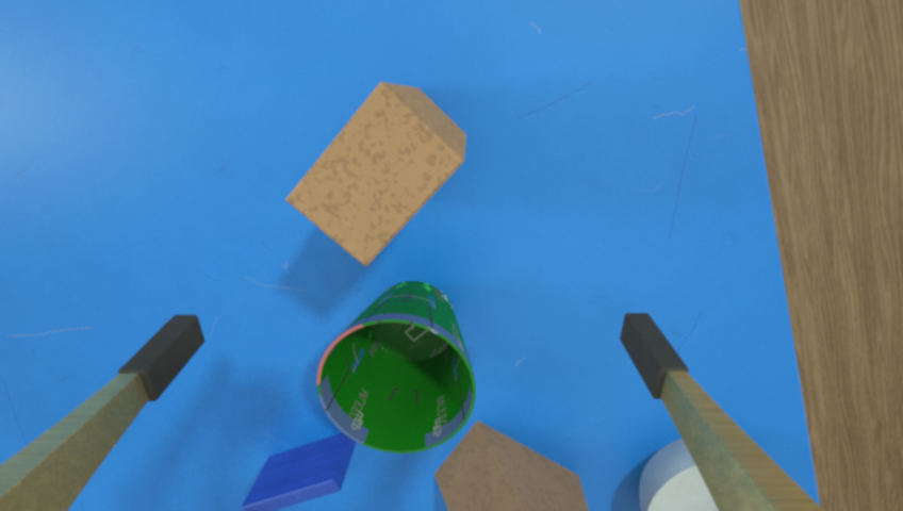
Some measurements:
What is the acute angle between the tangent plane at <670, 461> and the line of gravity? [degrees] 10°
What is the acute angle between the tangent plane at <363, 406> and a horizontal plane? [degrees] 80°
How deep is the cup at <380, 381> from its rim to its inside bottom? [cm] 4.9 cm
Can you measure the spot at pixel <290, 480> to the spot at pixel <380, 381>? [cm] 7.6 cm
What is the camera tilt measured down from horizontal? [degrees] 70°
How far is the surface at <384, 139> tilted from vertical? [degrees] 90°
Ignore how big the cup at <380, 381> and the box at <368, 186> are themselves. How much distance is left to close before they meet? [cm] 2.9 cm
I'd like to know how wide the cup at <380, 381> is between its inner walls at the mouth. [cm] 5.5 cm
